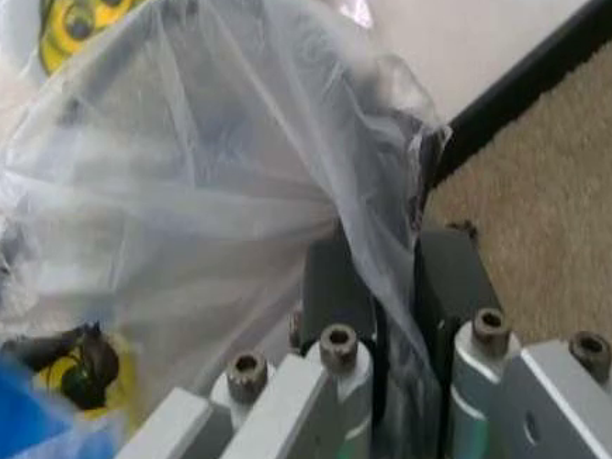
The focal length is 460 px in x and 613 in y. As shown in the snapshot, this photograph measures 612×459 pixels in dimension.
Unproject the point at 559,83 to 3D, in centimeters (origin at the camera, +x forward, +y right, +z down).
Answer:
(49.6, 28.6, -12.3)

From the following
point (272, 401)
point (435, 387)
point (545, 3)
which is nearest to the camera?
point (272, 401)

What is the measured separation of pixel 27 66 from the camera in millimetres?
364

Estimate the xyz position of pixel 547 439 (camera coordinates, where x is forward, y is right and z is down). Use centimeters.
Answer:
(7.1, 3.9, 2.5)

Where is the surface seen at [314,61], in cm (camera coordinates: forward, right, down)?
(11.8, 0.2, -3.3)

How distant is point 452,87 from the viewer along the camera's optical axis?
488 millimetres

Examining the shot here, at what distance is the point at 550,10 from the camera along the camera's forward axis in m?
0.46

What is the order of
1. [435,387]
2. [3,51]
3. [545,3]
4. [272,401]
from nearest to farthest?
[272,401]
[435,387]
[3,51]
[545,3]

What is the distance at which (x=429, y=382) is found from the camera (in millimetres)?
95

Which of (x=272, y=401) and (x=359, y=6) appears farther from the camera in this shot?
(x=359, y=6)

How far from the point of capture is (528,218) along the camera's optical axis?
46.0 centimetres

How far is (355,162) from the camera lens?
0.354ft

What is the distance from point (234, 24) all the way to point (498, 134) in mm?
456

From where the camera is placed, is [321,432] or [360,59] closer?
[321,432]

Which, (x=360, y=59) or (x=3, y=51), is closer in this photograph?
(x=360, y=59)

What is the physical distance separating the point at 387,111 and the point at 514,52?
0.44m

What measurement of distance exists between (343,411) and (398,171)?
0.04m

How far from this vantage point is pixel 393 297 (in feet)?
0.33

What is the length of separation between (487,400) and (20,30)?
39.0cm

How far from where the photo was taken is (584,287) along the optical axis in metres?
0.40

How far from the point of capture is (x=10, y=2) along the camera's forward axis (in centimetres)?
34.1

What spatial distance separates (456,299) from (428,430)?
2.2 centimetres

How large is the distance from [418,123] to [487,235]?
0.41 meters
